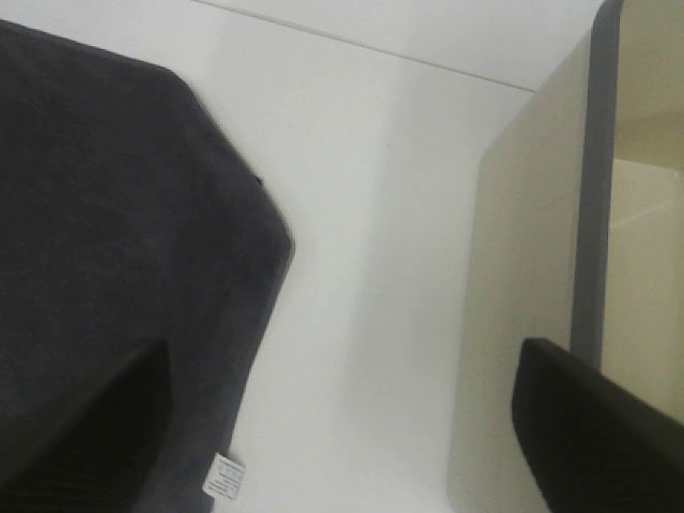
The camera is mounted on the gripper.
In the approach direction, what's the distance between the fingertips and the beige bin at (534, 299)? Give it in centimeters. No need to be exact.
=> Approx. 16 centimeters.
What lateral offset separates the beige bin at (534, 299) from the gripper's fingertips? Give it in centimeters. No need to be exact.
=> Right by 11 centimeters.
